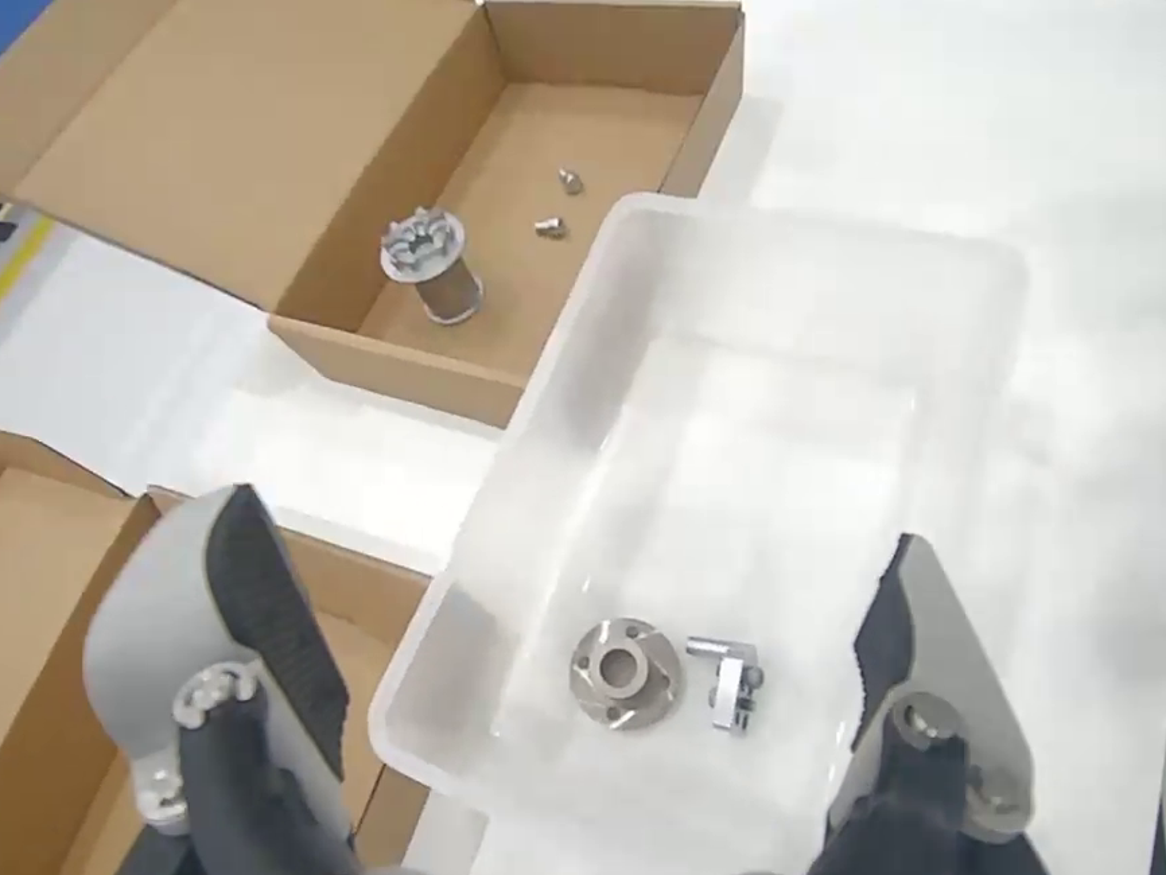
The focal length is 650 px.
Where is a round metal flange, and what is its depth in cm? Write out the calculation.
Location: (625, 671)
Opposite edges: (580, 704), (671, 643)
Span in the image = sqrt((671 - 580)^2 + (704 - 643)^2) = 110 px
Actual span: about 5.4 cm
Depth = focal length * actual span / span in the image = 650 * 5.4 / 110 = 31.9 cm
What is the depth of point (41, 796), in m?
0.350
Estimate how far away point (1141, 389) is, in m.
0.317
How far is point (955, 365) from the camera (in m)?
0.327
